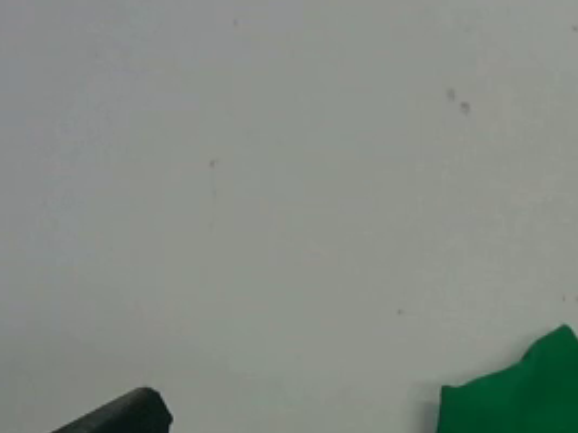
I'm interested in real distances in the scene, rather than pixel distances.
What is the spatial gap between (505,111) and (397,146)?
0.069 metres

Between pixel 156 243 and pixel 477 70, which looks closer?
pixel 156 243

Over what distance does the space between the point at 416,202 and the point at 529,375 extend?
117 mm

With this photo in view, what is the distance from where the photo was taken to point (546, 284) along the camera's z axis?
0.427 m

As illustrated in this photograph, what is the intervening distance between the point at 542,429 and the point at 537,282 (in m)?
0.095

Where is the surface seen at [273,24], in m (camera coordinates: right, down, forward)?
(-0.006, -0.107, 0.502)

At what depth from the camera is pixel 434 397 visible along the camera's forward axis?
39.7cm

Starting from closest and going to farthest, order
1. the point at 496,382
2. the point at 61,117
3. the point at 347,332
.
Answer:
the point at 496,382, the point at 347,332, the point at 61,117

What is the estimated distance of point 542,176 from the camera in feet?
1.507

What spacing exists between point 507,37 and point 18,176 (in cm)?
28.1

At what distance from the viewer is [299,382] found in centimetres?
40.0

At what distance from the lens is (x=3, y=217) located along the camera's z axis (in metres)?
0.438

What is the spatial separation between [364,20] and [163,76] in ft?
0.392

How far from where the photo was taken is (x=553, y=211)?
449 mm

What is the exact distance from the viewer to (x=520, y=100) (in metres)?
0.484

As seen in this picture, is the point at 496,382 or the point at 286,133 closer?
the point at 496,382

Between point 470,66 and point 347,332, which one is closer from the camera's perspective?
point 347,332

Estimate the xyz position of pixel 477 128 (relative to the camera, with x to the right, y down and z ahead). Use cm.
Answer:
(10.6, -5.0, 47.2)

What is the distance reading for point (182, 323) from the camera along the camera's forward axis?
413 millimetres

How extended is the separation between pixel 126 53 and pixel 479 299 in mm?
231

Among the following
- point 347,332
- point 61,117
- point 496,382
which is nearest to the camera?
point 496,382

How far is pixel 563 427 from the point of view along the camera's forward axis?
0.356 metres

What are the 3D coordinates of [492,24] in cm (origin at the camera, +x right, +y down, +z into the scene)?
(12.3, -11.6, 50.9)
